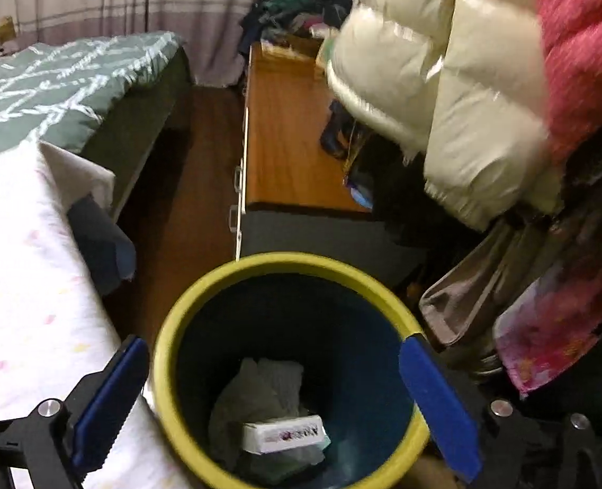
Question: Depth to point (87, 288), please. [cm]
Answer: 19.9 cm

Question: How much distance lies between point (87, 288) and the cream puffer jacket at pixel (449, 79), point to point in cm?
Answer: 35.4 cm

Question: how far the green checked bed at pixel (9, 105) from the low wooden cabinet at pixel (290, 137)
[cm]
Answer: 104.2 cm

Question: In this picture, how far from the camera is the cream puffer jacket at pixel (449, 79) in cm?
Answer: 25.4 cm

Question: Let me know the depth of the green checked bed at pixel (9, 105). [cm]
Answer: 73.6 cm

Question: distance camera point (485, 314)
[cm]
Answer: 31.2 cm

Question: which one closer to camera, point (368, 36) or the low wooden cabinet at pixel (290, 137)?
Answer: point (368, 36)

Question: How far back from the lens is point (29, 76) in cm?
Answer: 97.8 cm

